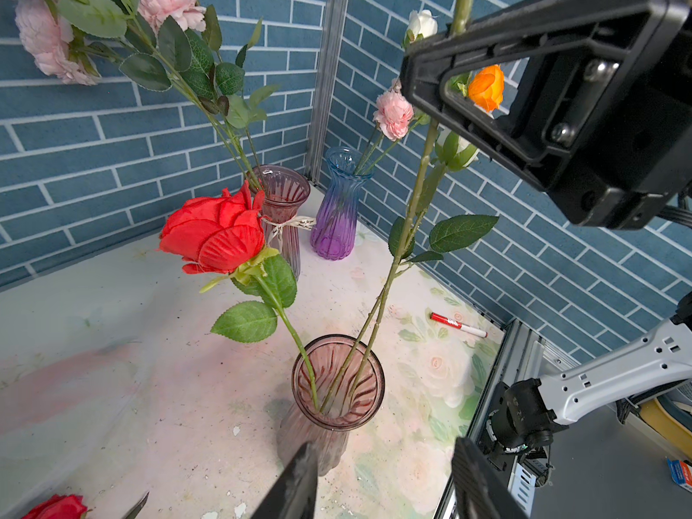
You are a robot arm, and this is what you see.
### If I poke the left side of the red rose at column 212, row 231, as seen in the image, does it move closer to the ribbed pink vase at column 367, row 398? Return JSON.
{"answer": "yes"}

### Which direction should the red rose at column 212, row 231 be nudged, right or left, to bring it sideways toward the ribbed pink vase in the picture? Return JSON.
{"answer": "right"}

### If this photo were flipped upside down, would the ribbed pink vase appear above the red rose at column 212, row 231? Return JSON.
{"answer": "yes"}

